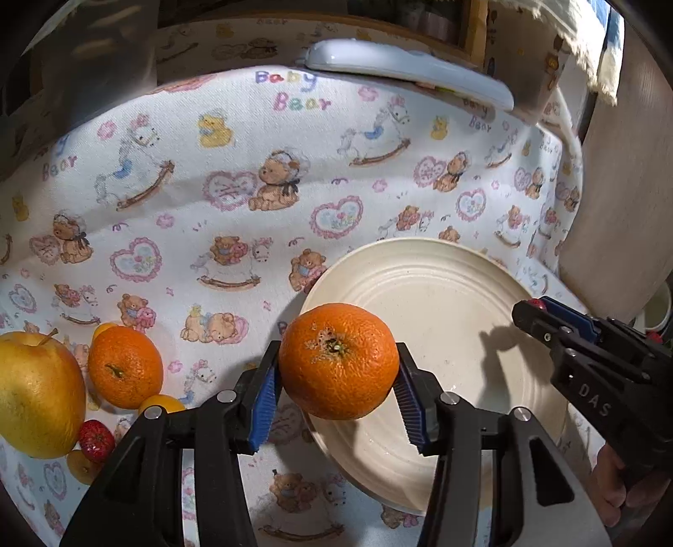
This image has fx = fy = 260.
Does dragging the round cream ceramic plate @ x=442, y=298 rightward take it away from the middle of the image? yes
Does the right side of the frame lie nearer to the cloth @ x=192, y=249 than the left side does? no
